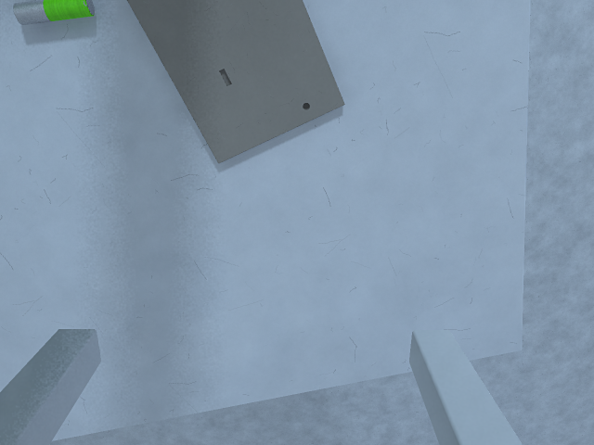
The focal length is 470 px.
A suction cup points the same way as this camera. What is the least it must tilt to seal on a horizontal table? 26 deg.
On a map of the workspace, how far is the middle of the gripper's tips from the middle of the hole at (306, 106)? 3.7 centimeters.
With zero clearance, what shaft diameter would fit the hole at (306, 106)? 0.6 centimeters.
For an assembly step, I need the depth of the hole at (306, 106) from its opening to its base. 0.4 centimeters.
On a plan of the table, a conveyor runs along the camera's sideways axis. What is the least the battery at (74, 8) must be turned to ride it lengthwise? 7 deg.
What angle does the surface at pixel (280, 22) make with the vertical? 90 deg.
